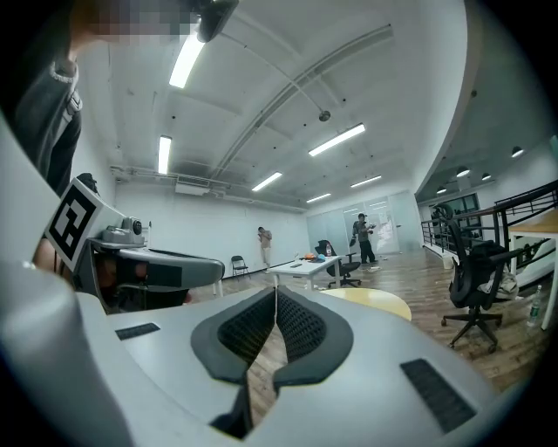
What distance separates the spot at x=177, y=164 from the camera (metres)? A rough figure will do. Answer in JSON.

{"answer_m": 3.0}

How far off is the spot at x=234, y=251 from whoever took this picture (metres)? A rough figure will do. Answer in JSON.

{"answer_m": 4.5}

Depth ordering question: the spot at x=234, y=256 in front of the spot at x=219, y=286 relative to the camera? Answer in JSON.

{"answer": false}

Which of the spot at x=316, y=116 and the spot at x=376, y=165 is the camera farther from? Answer in JSON.

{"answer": "spot at x=376, y=165"}

